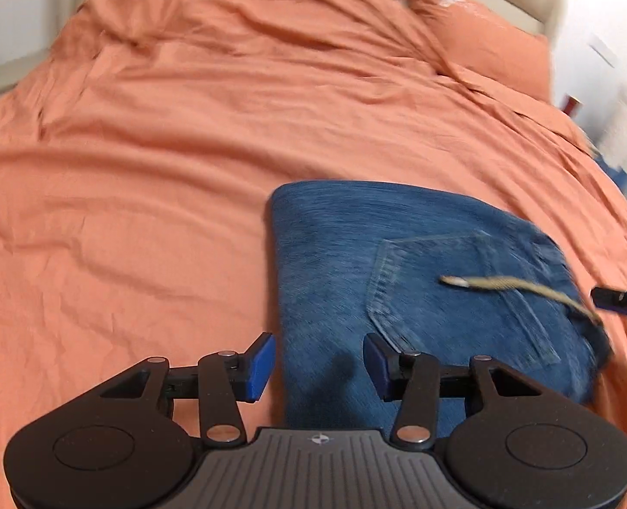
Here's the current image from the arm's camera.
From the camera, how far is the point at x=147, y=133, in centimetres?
30.4 centimetres

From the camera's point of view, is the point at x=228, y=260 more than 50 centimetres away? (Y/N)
N

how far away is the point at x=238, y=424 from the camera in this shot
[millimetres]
63 millimetres

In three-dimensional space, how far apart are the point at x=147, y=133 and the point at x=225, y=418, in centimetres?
33.6 centimetres

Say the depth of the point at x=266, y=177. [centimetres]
30.6 centimetres

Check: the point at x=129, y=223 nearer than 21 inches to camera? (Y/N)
Y

